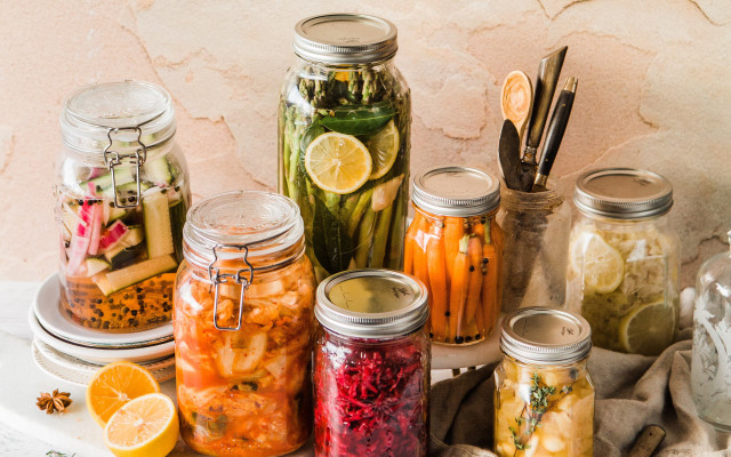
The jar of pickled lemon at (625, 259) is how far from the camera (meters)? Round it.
Roughly 1.29 meters.
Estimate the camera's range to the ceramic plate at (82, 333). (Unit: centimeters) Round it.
Maybe 128 centimeters.
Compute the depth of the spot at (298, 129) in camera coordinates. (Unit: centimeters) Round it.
That's 123 centimeters.
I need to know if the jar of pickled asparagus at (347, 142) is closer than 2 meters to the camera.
Yes
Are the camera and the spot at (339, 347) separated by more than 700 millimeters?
Yes
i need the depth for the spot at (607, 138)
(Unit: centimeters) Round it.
It's roughly 140 centimeters from the lens.
